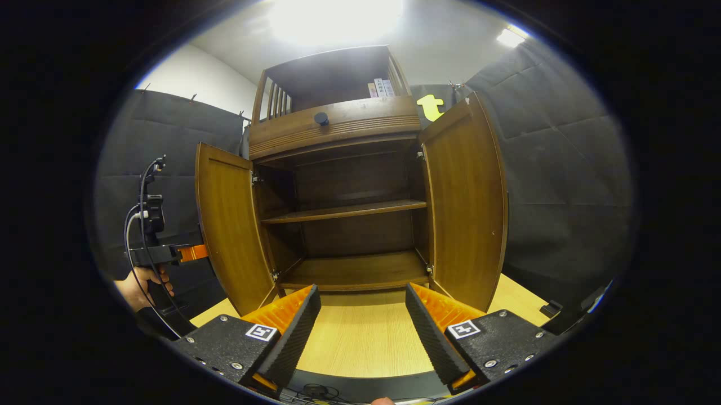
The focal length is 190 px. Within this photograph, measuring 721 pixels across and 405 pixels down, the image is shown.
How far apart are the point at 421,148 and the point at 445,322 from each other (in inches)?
19.73

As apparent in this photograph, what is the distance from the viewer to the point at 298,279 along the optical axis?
599mm

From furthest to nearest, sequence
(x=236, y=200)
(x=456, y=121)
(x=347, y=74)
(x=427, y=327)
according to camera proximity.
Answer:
1. (x=347, y=74)
2. (x=236, y=200)
3. (x=456, y=121)
4. (x=427, y=327)

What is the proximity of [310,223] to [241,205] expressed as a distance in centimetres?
45.2

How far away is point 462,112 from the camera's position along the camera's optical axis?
0.24m

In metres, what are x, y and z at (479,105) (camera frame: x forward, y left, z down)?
(0.192, -0.180, -0.177)

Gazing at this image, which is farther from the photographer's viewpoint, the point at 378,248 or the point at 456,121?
the point at 378,248

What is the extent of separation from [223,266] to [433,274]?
58.9 cm

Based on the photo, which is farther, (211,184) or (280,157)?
(280,157)

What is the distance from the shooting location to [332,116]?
47.6 centimetres

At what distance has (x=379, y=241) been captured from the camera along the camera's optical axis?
86.4cm

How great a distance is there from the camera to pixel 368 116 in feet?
1.54

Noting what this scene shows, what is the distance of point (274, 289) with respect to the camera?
0.51 m

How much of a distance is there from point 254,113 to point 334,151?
0.36m

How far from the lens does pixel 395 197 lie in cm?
82.4

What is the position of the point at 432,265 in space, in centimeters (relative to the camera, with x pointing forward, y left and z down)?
(50.8, -22.0, 20.7)

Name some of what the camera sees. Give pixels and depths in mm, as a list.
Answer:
- brown wooden shoe cabinet (338, 127): 477 mm
- table (360, 343): 358 mm

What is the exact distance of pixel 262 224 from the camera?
52.8 centimetres
